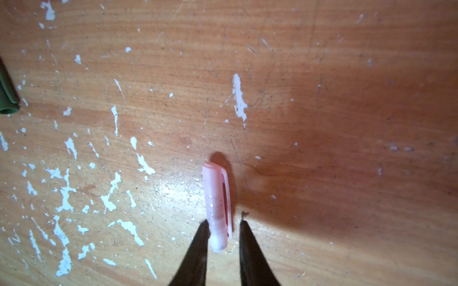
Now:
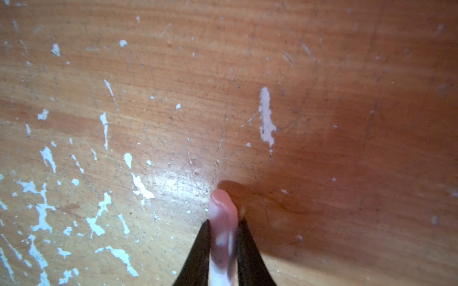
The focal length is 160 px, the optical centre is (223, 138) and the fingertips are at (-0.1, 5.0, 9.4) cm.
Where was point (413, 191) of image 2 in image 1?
[359, 148]
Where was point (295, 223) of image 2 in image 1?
[269, 184]
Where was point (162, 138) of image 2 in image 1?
[160, 122]
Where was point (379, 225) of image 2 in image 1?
[336, 180]
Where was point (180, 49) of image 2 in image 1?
[171, 50]
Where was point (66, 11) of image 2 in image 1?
[85, 29]
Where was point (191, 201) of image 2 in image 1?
[184, 173]
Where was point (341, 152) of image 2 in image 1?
[299, 121]
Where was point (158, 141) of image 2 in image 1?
[157, 125]
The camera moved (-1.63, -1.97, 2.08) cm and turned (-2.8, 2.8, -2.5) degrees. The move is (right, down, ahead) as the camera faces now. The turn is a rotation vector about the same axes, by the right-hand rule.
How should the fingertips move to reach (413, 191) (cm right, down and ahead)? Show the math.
Match in image 1: (359, 148)
Lens distortion: small
Corrected for the turn = (359, 148) rotated by (2.8, -2.8, 2.5) degrees = (345, 145)
Disparity in x = 345 - 413 = -68 px
Pixels from centre = 345 - 223 = 122 px
Depth = (focal length * move right - pixels from centre * move ahead) / disparity = (160 * (-1.63) - 122 * 2.08) / (-68) = (-260.8 - 253.76) / (-68) = -514.56 / (-68) = 7.6 cm
Right of the camera = (x - centre x) * depth / focal length = (413 - 223) * 7.6 / 160 = 9.0 cm
Down from the camera = (y - centre y) * depth / focal length = (191 - 138) * 7.6 / 160 = 2.5 cm
Offset = (right, down, depth) - fingertips = (9.0, 2.5, 7.6) - (-0.1, 5.0, 9.4) = (9.1, -2.5, -1.8) cm
Is that point where the fingertips would close? no
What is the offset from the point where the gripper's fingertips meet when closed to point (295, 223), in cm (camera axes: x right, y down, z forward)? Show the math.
Match in image 1: (269, 184)
Lens distortion: small
Corrected for the turn = (269, 184) rotated by (2.8, -2.8, 2.5) degrees = (258, 177)
Disparity in y = 177 - 223 = -46 px
Pixels from centre = 177 - 138 = 39 px
Depth = (focal length * move down - pixels from centre * move ahead) / disparity = (160 * (-1.97) - 39 * 2.08) / (-46) = (-315.2 - 81.12) / (-46) = -396.32 / (-46) = 8.6 cm
Right of the camera ≈ 3.9 cm
Down from the camera ≈ 4.3 cm
Offset = (right, down, depth) - fingertips = (3.9, 4.3, 8.6) - (-0.1, 5.0, 9.4) = (4.0, -0.7, -0.8) cm
Is that point where the fingertips would close? maybe
